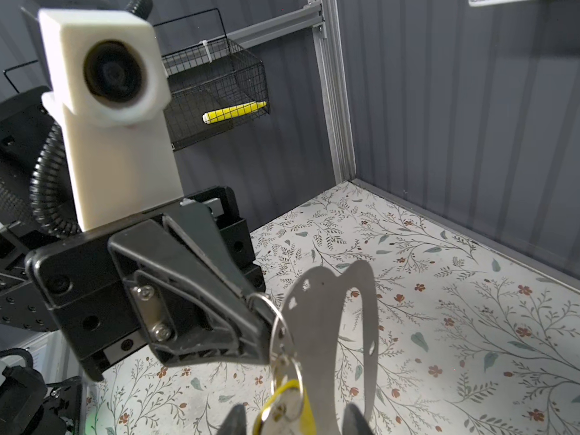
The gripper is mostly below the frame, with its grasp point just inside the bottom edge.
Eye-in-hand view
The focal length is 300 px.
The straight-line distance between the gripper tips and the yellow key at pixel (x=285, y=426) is 0.3 centimetres.
